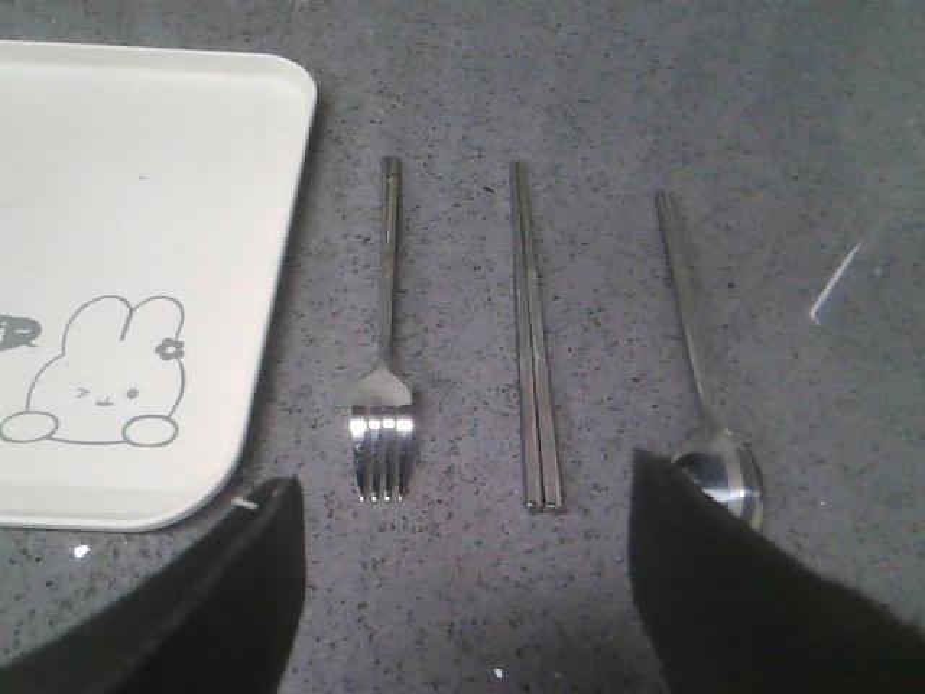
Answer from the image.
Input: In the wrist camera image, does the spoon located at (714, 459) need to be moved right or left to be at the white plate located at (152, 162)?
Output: Left
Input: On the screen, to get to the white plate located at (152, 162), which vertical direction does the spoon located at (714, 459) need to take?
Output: Up
